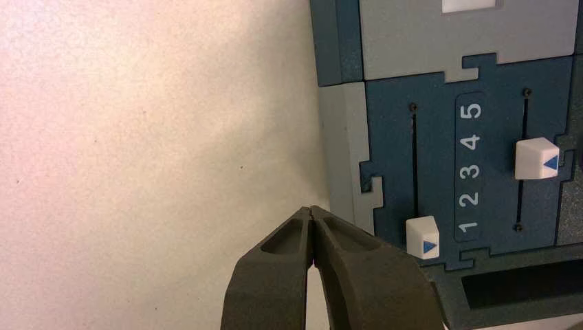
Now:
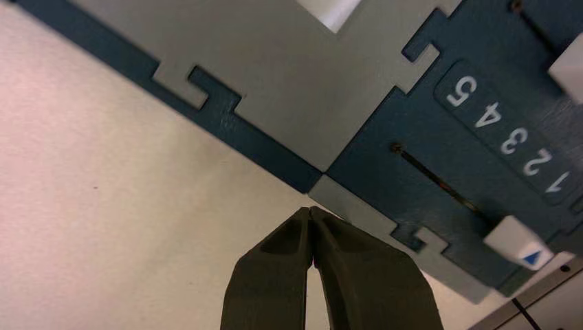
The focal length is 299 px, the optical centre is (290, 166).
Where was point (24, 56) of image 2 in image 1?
[231, 59]
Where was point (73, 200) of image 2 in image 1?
[223, 175]
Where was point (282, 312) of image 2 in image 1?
on the gripper
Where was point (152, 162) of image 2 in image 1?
[294, 156]
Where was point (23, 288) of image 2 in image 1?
[155, 242]
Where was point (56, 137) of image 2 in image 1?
[229, 123]
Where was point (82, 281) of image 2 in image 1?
[202, 246]
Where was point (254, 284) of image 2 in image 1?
on the gripper
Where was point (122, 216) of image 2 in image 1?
[255, 196]
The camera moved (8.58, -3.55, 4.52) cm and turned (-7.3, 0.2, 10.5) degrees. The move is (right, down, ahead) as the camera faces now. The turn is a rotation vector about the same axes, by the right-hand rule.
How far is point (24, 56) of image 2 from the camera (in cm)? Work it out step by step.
Same point in image 1: (231, 59)
Lens distortion: small
With the camera's turn undone = (231, 59) rotated by (7.3, -0.2, -10.5) degrees = (204, 28)
Shift in x = 204 - 24 = 180 px
Pixels from centre = 204 - 290 = -86 px
Depth = (focal length × move right - pixels from centre × move ahead) / shift = (299 × 8.58 - (-86) × 4.52) / 180 = (2565.42 - (-388.72)) / 180 = 2954.14 / 180 = 16.4 cm
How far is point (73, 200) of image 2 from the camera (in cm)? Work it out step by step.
Same point in image 1: (223, 175)
Lens distortion: small
With the camera's turn undone = (223, 175) rotated by (7.3, -0.2, -10.5) degrees = (221, 149)
Shift in x = 221 - 73 = 148 px
Pixels from centre = 221 - 290 = -69 px
Depth = (focal length × move right - pixels from centre × move ahead) / shift = (299 × 8.58 - (-69) × 4.52) / 148 = (2565.42 - (-311.88)) / 148 = 2877.3 / 148 = 19.4 cm
